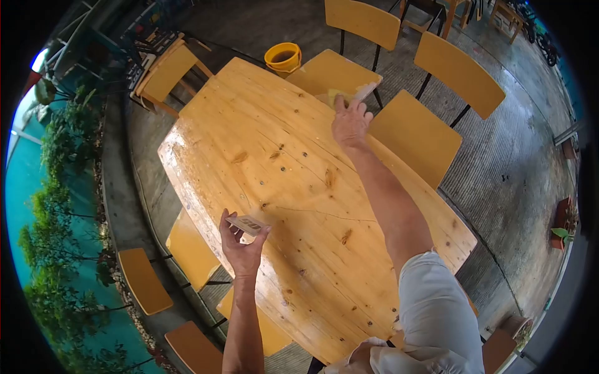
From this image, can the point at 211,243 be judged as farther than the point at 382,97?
No

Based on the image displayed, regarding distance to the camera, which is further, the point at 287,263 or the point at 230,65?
the point at 230,65

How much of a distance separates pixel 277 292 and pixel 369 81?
3.640 feet

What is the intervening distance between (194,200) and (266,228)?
14.30 inches

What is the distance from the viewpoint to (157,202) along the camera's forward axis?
170.5 cm

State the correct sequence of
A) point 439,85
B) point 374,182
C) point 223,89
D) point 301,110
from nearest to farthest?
point 374,182, point 301,110, point 223,89, point 439,85

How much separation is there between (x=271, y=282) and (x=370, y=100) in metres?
1.33

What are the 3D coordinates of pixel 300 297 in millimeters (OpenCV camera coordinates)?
(0, 294, 473)

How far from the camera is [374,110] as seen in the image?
126.4 centimetres

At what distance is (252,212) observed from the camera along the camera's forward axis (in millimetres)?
541

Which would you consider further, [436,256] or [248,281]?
[248,281]

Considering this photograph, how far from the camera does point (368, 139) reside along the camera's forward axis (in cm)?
49.8

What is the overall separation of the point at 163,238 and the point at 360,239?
2025mm

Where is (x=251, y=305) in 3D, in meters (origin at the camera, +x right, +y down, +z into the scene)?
(-0.107, 0.246, 0.353)

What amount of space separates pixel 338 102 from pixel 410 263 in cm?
45.0

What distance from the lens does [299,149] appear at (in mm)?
540

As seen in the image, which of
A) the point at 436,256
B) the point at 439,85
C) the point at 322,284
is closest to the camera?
the point at 436,256

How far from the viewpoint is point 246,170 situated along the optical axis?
575mm

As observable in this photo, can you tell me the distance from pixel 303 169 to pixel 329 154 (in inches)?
3.28

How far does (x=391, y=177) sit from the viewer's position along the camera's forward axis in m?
0.34

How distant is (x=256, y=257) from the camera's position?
39.0 cm

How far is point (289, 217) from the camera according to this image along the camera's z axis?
0.52 meters

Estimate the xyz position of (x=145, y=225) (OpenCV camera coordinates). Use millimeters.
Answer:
(-1754, 382, 1627)
